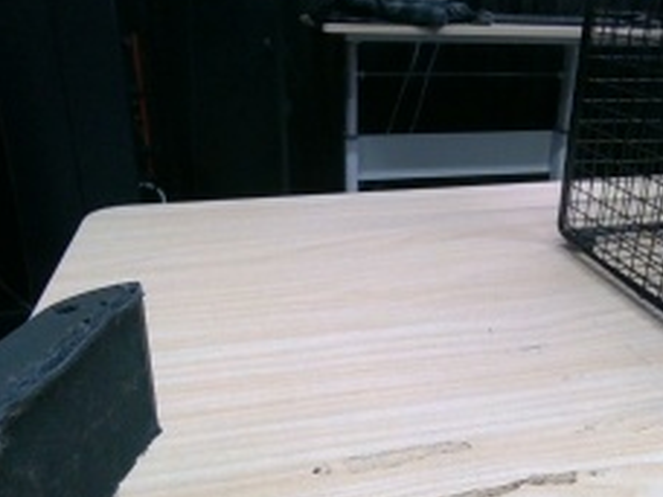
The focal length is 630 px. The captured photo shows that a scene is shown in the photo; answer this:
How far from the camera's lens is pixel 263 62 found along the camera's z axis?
1831 mm

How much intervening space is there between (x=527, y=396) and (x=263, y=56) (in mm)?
1707

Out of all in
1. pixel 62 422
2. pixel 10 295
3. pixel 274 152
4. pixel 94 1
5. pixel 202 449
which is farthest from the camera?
pixel 274 152

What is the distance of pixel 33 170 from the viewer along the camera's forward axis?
56.64 inches

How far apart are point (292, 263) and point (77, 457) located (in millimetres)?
312

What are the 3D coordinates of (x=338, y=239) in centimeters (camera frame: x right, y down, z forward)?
(0.6, -0.6, 41.8)

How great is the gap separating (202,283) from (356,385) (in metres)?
0.13

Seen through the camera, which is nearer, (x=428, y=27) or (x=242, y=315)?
(x=242, y=315)

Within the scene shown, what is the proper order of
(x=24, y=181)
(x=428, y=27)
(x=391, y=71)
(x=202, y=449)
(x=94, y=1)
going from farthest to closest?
(x=391, y=71)
(x=428, y=27)
(x=24, y=181)
(x=94, y=1)
(x=202, y=449)

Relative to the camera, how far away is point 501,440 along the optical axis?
226 mm

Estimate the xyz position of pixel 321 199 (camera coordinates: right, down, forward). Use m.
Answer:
(-0.006, -0.038, 0.493)

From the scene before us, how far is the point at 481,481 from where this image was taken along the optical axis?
206mm

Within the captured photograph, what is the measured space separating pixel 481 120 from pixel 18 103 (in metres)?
1.42

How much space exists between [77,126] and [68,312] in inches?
56.92

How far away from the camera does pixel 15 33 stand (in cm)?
133.3

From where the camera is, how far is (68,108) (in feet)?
4.58

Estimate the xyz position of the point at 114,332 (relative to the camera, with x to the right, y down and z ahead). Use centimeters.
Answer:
(-2.6, 1.0, 8.0)

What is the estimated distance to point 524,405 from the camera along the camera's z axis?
0.803 feet

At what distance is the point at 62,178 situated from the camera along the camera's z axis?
1451mm

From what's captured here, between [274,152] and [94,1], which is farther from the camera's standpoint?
[274,152]

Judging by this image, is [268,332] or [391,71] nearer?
[268,332]

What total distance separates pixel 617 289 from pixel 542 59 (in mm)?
1997

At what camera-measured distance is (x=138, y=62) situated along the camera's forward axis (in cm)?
179.2
